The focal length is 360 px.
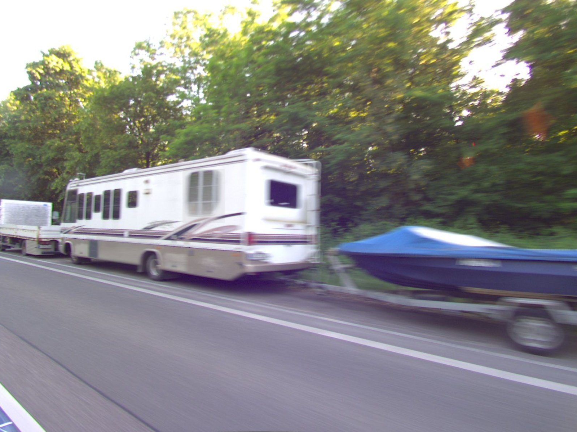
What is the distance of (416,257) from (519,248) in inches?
52.2

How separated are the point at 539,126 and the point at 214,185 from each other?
16.0m

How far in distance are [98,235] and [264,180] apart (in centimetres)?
697

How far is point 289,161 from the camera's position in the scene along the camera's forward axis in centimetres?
860

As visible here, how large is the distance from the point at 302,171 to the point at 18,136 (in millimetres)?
43214

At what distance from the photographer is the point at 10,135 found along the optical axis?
31.8 meters

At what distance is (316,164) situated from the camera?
9.10 meters

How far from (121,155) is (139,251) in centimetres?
1614

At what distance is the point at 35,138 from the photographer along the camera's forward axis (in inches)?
1359

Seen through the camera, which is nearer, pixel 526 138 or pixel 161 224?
pixel 161 224

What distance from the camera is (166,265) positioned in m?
9.07

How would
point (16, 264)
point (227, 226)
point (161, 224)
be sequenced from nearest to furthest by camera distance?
1. point (227, 226)
2. point (161, 224)
3. point (16, 264)

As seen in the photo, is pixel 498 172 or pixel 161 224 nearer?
pixel 161 224

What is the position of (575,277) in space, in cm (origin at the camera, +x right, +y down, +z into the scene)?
(340, 71, 457)

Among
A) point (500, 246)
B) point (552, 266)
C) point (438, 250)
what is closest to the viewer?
point (552, 266)

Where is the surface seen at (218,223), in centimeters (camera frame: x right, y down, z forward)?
(-159, 17, 797)

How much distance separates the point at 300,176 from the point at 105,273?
694cm

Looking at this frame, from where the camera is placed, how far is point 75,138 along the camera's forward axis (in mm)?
33061

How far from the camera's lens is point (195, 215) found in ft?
27.7

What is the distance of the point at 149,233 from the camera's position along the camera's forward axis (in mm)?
9722

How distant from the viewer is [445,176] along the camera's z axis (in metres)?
15.2

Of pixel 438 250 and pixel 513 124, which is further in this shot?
pixel 513 124

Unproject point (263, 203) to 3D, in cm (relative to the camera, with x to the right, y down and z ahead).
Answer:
(-56, -27, 783)
